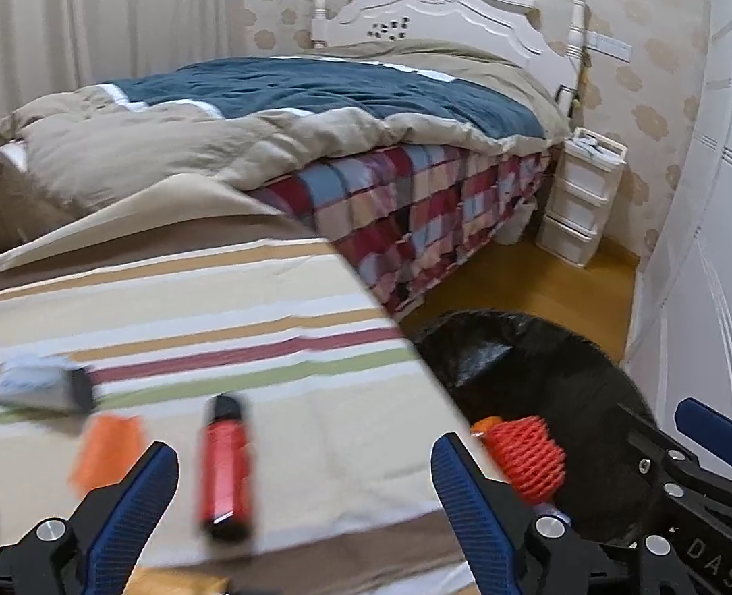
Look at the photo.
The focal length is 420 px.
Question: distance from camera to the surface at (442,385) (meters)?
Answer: 0.385 m

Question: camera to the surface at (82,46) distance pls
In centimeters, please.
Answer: 125.1 cm

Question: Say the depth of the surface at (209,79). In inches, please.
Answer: 40.2 in

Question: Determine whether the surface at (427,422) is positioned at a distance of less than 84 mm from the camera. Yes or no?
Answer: no

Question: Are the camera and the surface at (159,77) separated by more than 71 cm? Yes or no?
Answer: yes

